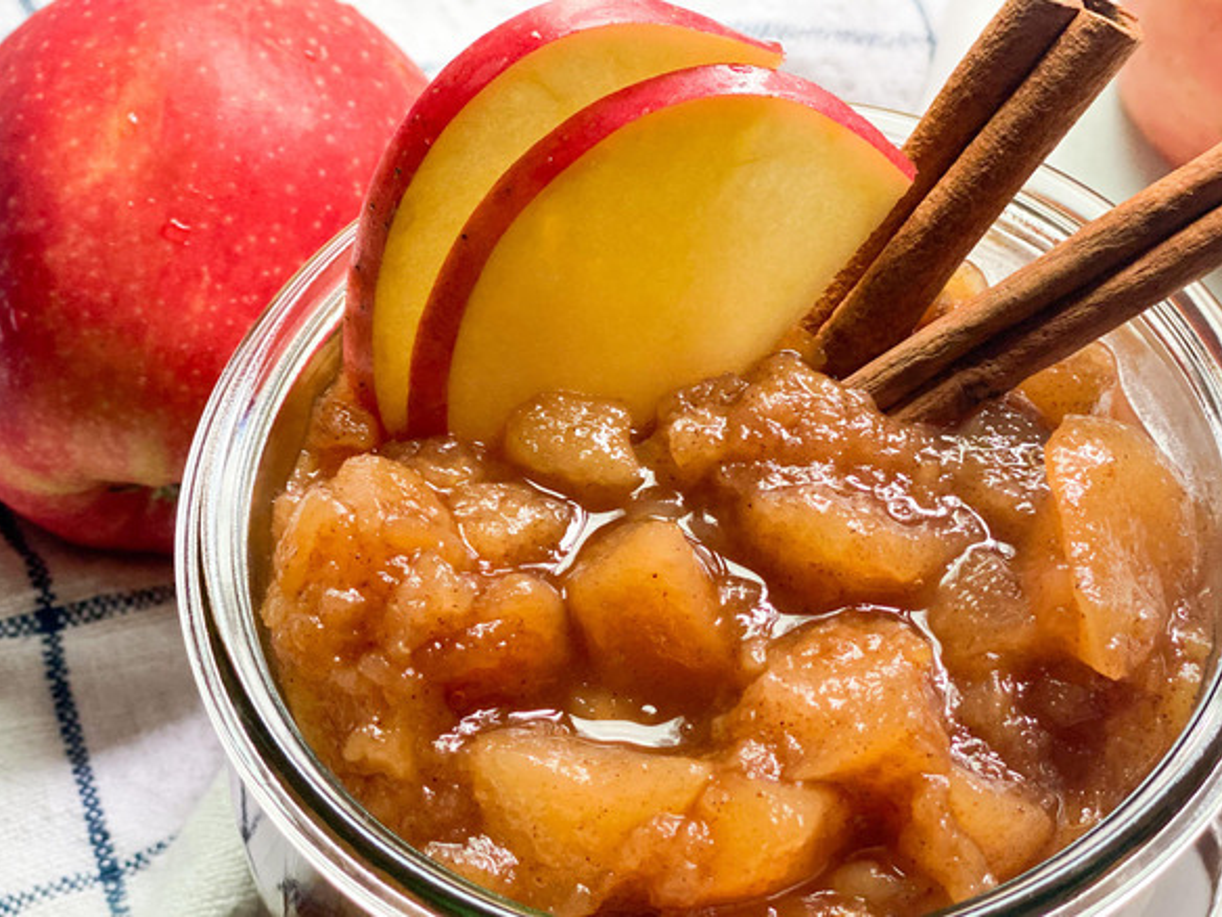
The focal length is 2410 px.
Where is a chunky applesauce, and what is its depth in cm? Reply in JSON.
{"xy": [748, 637], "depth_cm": 20.3}
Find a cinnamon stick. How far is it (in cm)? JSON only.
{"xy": [1114, 237], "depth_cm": 21.8}
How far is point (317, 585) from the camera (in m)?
0.201
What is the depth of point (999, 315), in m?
0.219
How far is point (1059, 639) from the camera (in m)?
0.199
